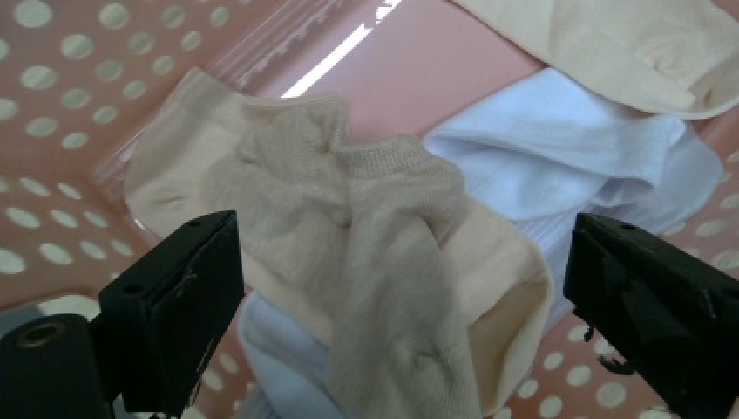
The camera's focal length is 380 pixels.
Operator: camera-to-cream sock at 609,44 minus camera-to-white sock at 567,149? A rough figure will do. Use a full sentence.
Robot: The depth of the cream sock at 609,44 exceeds that of the white sock at 567,149 by 29 millimetres.
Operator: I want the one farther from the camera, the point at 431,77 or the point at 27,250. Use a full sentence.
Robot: Between the point at 27,250 and the point at 431,77, the one that lies farther from the camera is the point at 431,77.
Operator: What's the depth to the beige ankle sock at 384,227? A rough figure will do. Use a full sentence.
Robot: The distance from the camera to the beige ankle sock at 384,227 is 128 millimetres.
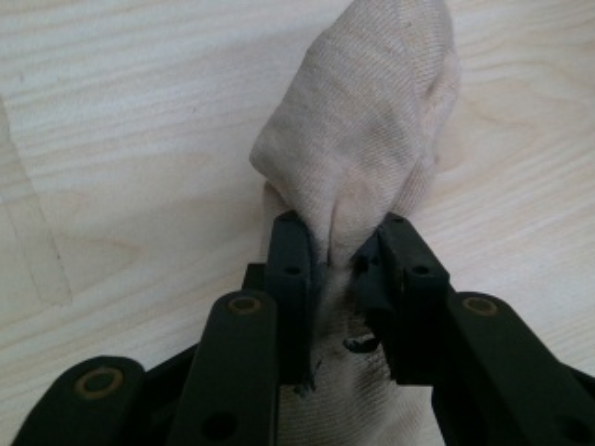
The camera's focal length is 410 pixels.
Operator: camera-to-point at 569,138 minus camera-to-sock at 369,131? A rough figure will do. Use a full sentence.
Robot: The depth of the point at 569,138 exceeds that of the sock at 369,131 by 57 millimetres.
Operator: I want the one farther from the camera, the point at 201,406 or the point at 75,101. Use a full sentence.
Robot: Between the point at 75,101 and the point at 201,406, the one that lies farther from the camera is the point at 75,101.
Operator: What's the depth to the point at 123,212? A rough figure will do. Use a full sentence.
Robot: The distance from the camera to the point at 123,212 is 129 millimetres.
